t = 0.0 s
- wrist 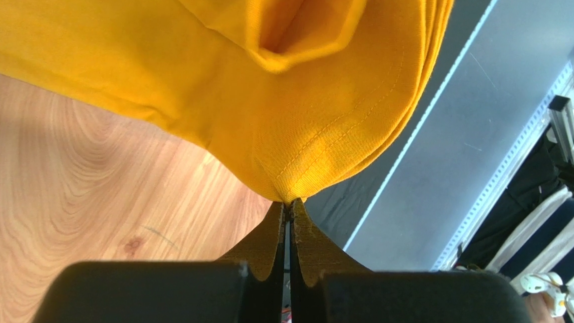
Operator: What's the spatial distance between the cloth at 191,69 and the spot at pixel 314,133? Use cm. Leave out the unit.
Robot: 12.1
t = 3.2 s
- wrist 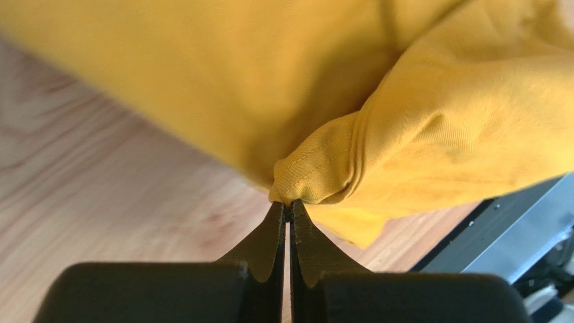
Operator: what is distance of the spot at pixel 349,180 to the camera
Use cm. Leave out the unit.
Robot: 13.3
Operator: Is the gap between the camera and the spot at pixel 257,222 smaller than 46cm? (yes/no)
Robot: yes
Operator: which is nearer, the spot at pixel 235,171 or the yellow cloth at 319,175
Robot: yellow cloth at 319,175
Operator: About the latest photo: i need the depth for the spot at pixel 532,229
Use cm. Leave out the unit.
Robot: 54.0
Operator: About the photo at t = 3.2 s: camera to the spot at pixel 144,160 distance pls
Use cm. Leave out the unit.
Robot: 13.2
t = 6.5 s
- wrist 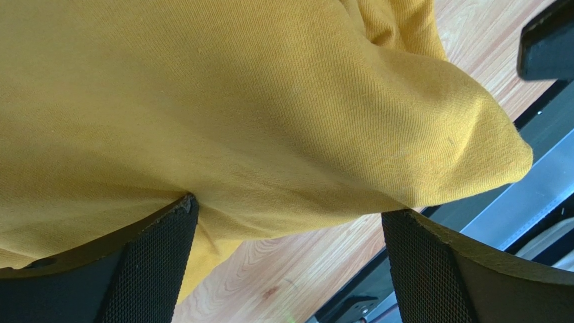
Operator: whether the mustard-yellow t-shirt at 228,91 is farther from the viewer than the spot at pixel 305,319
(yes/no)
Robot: no
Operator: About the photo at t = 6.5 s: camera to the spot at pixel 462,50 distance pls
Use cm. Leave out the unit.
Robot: 18.4
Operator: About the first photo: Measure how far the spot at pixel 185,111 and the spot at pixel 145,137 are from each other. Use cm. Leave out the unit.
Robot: 3.4
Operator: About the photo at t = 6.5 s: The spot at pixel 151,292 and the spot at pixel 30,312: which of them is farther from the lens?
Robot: spot at pixel 151,292
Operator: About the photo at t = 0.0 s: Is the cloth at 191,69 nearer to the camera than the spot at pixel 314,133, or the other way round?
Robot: spot at pixel 314,133
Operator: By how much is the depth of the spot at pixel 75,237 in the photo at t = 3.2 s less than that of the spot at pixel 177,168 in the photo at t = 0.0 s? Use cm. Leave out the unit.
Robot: 10.9
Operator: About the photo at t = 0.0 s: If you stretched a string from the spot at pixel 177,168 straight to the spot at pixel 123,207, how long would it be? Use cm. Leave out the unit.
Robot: 4.7
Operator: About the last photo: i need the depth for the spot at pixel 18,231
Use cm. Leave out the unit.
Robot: 11.1
